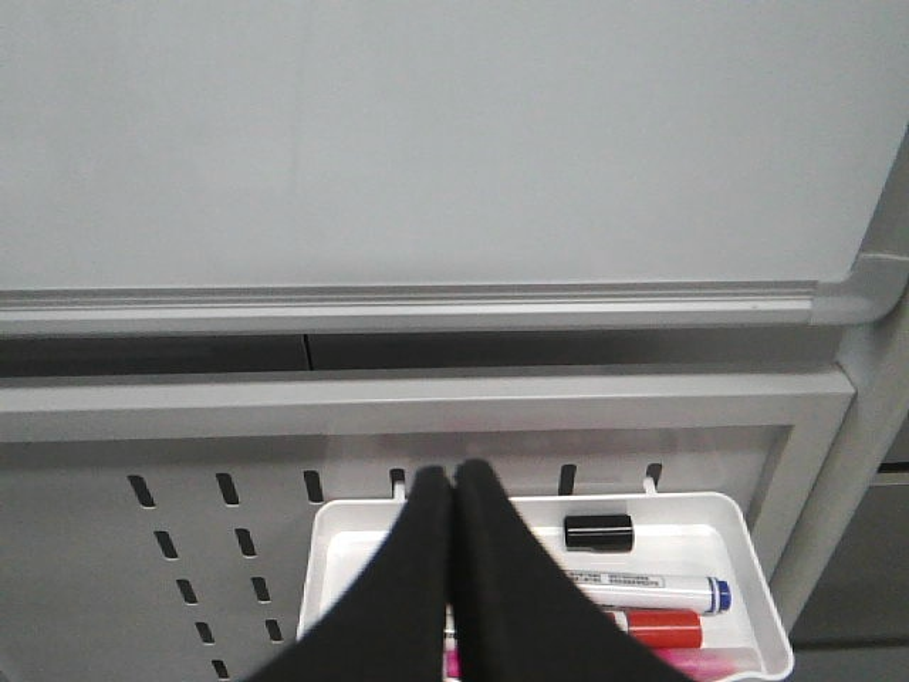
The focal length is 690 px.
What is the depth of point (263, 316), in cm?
25.3
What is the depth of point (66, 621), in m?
0.394
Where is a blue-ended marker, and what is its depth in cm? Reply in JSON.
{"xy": [645, 587], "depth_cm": 30.3}
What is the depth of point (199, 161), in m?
0.220
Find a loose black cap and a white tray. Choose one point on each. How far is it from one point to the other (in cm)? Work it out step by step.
Loose black cap: at (598, 532), depth ≈ 32.5 cm
White tray: at (739, 561), depth ≈ 30.9 cm
Offset in the image plane ≈ 5.9 cm
Depth offset = 32.5 − 30.9 = 1.6 cm
Total distance = √(offset in the image plane² + depth offset²) = √(5.9² + 1.6²) = 6.1 cm
